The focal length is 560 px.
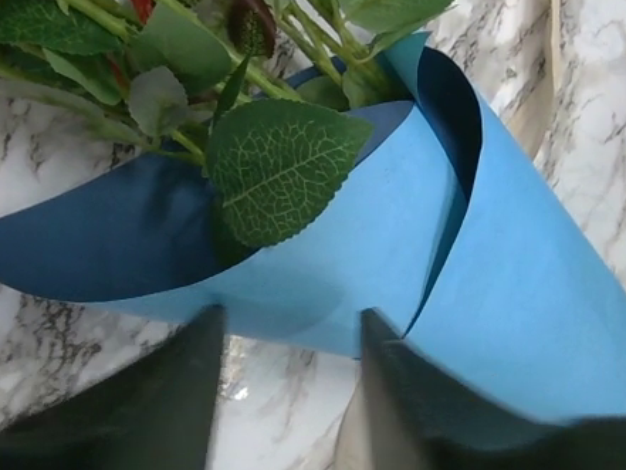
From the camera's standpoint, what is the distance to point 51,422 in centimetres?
7.4

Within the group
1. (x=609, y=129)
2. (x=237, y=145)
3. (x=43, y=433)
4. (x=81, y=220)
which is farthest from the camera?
(x=609, y=129)

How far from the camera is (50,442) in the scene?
0.060 meters

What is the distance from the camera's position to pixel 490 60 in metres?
0.282

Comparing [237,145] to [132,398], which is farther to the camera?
[237,145]

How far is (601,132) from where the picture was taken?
0.318m

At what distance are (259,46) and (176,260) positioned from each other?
0.257 ft

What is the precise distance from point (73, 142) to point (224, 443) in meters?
0.137

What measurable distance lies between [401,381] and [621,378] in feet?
0.729

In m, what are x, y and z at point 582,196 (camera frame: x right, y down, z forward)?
(0.153, -0.022, 0.315)

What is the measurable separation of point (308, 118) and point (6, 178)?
0.127m

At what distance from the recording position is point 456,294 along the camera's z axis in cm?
18.9

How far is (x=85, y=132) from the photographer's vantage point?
20.7 centimetres

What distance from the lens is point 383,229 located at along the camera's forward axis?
17.0 centimetres

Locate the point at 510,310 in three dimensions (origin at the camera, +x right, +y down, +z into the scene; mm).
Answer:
(74, 28, 206)

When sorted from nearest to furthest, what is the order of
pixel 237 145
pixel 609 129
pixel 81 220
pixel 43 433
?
1. pixel 43 433
2. pixel 237 145
3. pixel 81 220
4. pixel 609 129

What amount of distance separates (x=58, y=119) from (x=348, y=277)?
12.3cm

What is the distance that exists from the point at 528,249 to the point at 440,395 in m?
0.136

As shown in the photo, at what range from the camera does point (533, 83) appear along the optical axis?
0.967 ft

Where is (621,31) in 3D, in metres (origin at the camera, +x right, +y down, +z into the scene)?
(0.177, -0.117, 0.320)

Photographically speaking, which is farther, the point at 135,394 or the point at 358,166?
the point at 358,166

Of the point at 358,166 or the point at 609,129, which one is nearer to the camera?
the point at 358,166

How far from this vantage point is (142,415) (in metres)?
0.078
